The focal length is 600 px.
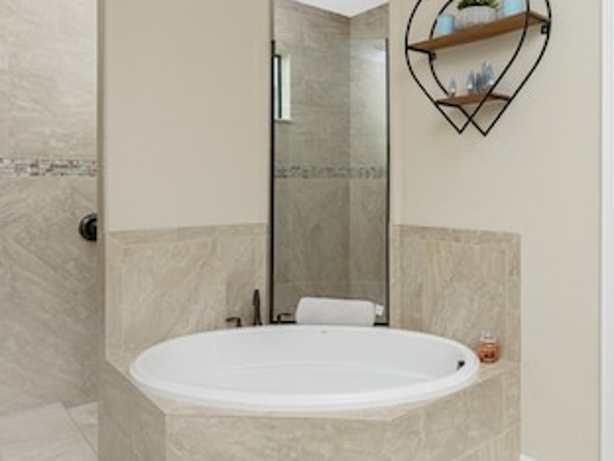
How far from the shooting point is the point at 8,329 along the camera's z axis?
140 inches

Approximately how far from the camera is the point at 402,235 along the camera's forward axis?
2981mm

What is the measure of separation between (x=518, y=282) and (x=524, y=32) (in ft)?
3.37

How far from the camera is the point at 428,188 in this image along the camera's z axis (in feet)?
9.31

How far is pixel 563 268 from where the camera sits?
7.27ft

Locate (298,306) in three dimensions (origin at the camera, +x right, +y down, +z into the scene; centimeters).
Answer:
(-3, 39, 321)

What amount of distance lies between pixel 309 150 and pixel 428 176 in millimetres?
708

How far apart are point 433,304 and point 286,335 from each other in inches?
29.3

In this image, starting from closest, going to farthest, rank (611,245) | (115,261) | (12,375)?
(611,245)
(115,261)
(12,375)

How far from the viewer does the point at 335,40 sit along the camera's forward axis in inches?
125

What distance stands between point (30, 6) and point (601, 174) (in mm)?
3132

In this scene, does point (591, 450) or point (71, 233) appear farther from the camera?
point (71, 233)

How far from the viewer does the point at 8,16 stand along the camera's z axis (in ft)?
11.3

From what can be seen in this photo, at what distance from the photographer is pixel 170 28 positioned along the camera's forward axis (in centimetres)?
284

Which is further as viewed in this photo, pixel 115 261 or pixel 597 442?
pixel 115 261

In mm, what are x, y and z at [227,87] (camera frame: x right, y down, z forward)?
(-383, -719, 3034)

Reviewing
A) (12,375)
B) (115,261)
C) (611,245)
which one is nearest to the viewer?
(611,245)

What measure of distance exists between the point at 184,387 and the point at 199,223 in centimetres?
100

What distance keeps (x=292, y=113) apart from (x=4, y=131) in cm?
156

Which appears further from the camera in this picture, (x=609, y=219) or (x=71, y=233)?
(x=71, y=233)

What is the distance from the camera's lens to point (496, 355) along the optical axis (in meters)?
2.45

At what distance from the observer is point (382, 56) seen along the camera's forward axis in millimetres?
3023

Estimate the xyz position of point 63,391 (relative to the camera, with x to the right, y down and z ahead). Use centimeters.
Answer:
(-135, 90, 371)
